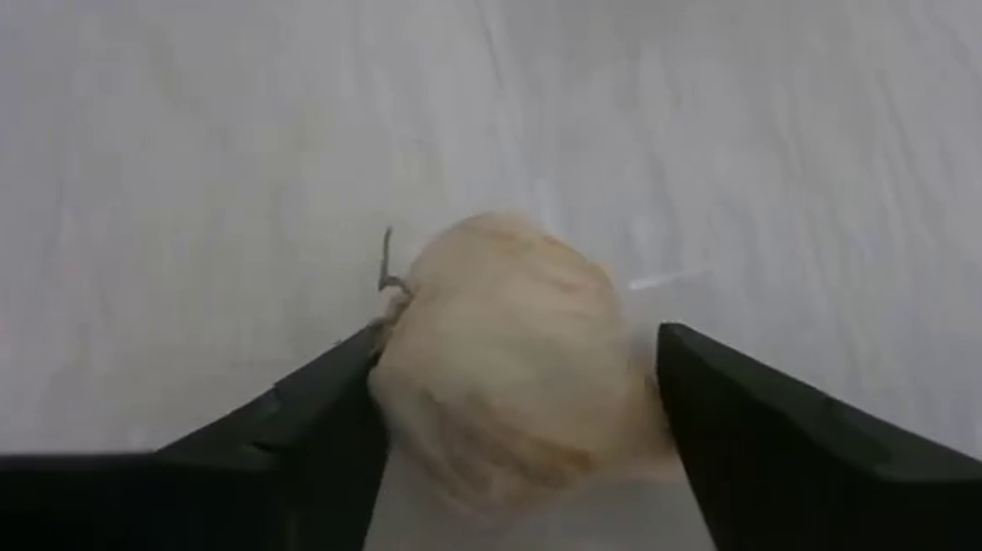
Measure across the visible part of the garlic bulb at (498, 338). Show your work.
Actual size ≈ 4.3 cm
Edge pixels: (465, 221), (545, 499)
Size in the image = sqrt((545 - 465)^2 + (499 - 221)^2) = 289 px
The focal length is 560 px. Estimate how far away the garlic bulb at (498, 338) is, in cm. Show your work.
Distance = focal length * actual size / size in the image = 560 * 4.3 / 289 = 8.3 cm
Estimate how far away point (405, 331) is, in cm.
8.4
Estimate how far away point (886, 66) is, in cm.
13.3
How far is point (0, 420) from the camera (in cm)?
10.1
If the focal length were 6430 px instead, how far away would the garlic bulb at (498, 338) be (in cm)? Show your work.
Distance = focal length * actual size / size in the image = 6430 * 4.3 / 289 = 95.7 cm
